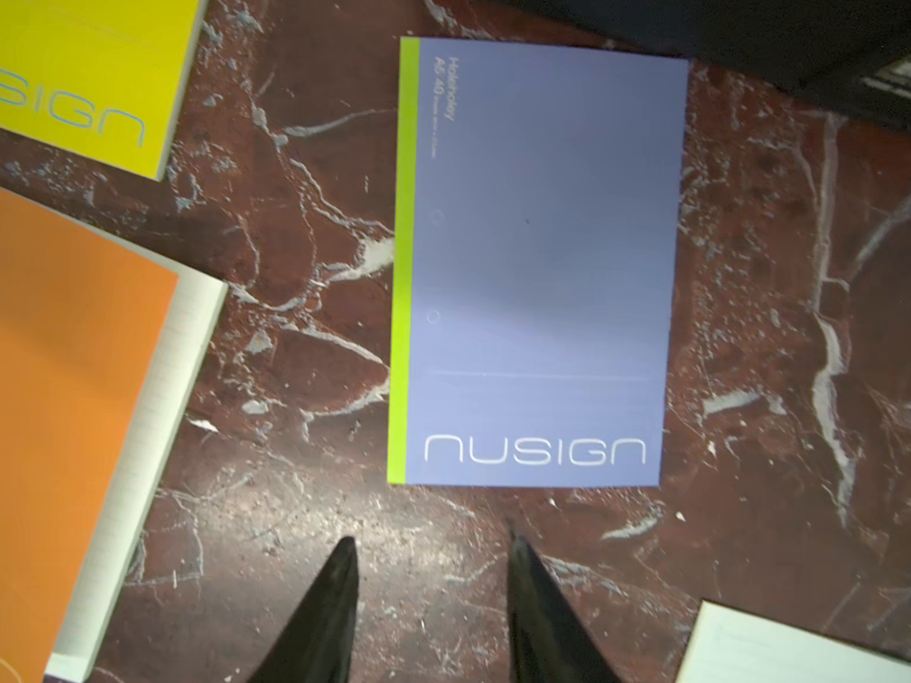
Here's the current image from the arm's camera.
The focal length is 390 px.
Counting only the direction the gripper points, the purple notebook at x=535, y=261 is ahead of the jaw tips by 6in.
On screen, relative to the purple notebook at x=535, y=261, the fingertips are lower.
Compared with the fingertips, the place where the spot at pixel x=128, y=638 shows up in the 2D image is lower.
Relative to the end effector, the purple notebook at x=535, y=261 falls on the right.
